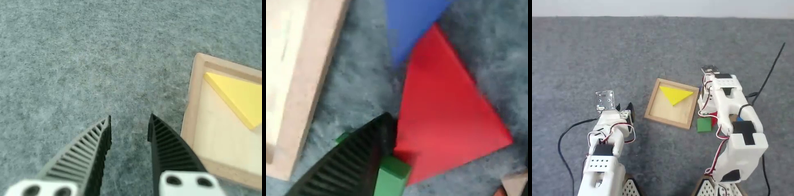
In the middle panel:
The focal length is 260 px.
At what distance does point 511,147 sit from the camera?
0.12 metres

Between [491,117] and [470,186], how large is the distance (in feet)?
0.17

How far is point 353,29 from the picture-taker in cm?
8.9

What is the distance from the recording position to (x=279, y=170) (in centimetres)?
12.7

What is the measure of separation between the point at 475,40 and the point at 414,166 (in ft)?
0.21

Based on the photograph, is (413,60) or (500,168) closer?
(413,60)

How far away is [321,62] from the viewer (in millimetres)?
86

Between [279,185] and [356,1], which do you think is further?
[279,185]

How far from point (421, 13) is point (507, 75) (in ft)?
0.14

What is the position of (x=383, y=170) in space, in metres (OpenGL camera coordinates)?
(-0.006, -0.031, -0.115)

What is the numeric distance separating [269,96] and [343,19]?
0.05 meters

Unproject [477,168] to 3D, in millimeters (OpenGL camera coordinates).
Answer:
(40, -35, -127)

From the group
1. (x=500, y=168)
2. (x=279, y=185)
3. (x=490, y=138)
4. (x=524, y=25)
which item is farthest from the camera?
(x=279, y=185)

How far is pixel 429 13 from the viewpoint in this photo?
7.1 cm

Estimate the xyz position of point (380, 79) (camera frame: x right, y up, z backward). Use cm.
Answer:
(-0.7, 0.7, -10.1)

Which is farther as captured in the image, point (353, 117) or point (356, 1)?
point (353, 117)

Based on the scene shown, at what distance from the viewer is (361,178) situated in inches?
3.42

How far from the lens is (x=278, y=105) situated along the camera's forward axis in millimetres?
112

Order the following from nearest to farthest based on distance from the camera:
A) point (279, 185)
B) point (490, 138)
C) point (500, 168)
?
point (490, 138) < point (500, 168) < point (279, 185)

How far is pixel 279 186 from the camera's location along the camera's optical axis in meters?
0.15

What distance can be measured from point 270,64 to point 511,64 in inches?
3.52

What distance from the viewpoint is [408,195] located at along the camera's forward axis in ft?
0.48
